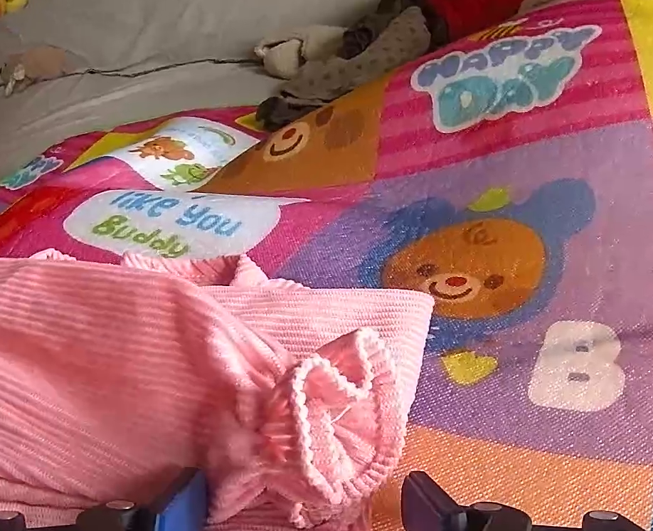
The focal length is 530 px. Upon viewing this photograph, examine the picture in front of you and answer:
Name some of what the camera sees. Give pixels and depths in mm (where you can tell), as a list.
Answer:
- ruffled cuff [333, 423]
- mat [548, 144]: 282 mm
- grey sofa [83, 90]

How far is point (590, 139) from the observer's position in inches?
10.33

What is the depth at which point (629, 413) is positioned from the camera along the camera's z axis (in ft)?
0.508

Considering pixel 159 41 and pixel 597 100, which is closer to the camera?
pixel 597 100

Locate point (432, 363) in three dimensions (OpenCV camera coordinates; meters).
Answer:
(0.043, 0.038, 0.207)

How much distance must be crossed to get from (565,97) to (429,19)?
621mm

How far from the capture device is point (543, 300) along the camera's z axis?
22.1 centimetres

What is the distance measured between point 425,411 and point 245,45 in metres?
1.125

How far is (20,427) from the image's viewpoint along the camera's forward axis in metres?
0.145

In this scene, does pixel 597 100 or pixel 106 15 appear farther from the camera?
pixel 106 15

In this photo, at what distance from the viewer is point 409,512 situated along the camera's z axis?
0.114 metres

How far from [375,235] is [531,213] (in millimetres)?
90

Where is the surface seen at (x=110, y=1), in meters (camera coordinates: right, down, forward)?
(-0.607, -0.802, 1.330)

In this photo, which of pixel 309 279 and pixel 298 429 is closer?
pixel 298 429

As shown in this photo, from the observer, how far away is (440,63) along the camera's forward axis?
1.258 feet

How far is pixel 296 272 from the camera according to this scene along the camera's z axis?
274mm

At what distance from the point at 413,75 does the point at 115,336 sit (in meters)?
0.315

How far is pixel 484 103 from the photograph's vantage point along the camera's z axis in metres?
0.335
